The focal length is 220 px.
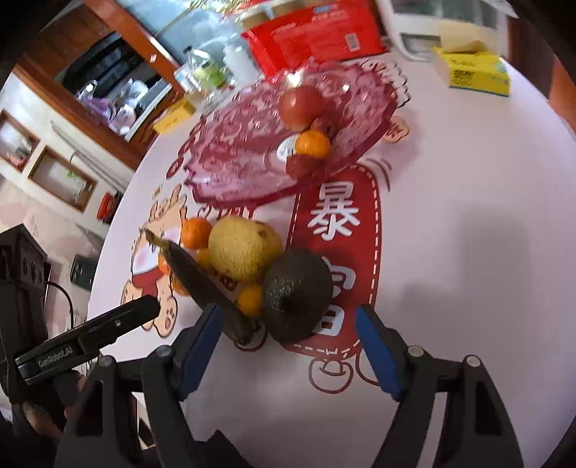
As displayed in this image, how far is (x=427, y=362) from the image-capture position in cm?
6.3

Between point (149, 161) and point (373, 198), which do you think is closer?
point (373, 198)

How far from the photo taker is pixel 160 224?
36.5 centimetres

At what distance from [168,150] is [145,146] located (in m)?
1.05

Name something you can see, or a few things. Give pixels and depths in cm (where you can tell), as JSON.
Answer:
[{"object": "glass", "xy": [208, 72]}, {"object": "avocado", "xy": [296, 288], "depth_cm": 15.6}]

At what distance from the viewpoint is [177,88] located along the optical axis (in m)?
0.58

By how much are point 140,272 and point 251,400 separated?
1.008ft

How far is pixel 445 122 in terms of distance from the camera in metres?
0.20

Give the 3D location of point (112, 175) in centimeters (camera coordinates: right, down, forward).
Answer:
(-130.4, -53.5, 117.0)

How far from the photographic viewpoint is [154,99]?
1.18 meters

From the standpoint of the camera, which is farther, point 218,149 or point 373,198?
point 218,149

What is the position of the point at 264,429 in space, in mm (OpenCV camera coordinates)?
(-24, 182, 165)

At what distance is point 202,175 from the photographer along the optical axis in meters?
0.26

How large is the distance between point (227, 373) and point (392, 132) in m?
0.35

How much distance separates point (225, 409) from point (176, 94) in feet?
6.68

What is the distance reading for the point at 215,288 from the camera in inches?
8.66

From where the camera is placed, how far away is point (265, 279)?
173 mm

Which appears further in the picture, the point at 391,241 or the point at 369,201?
the point at 369,201
